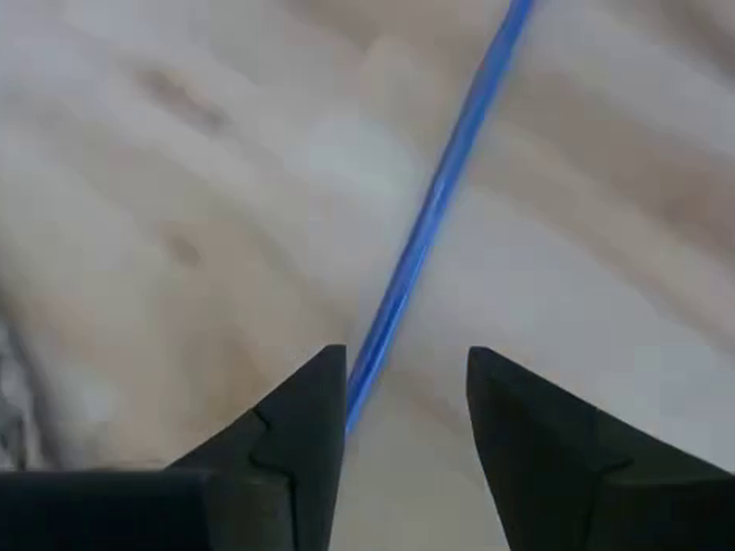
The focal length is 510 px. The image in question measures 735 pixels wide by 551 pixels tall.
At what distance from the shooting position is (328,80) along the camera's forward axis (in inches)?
5.74

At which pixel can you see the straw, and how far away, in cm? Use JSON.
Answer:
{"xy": [438, 201], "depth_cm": 14.2}

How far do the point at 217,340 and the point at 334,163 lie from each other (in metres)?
0.060

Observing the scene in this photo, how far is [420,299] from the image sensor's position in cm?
14.0

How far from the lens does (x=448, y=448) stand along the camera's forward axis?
0.446 ft

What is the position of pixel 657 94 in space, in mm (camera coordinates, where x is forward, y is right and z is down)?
(143, 81, -51)

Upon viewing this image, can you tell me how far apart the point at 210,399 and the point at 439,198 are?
0.085m

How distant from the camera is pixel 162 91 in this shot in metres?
0.147

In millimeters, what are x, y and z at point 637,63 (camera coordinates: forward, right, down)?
(144, 76, -60)

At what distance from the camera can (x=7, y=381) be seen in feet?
0.457

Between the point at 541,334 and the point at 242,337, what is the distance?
8.2 cm

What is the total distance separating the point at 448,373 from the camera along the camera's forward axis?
138mm

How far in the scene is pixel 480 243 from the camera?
14.1 centimetres

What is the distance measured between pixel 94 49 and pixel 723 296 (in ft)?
0.630

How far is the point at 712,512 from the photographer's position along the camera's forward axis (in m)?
0.042
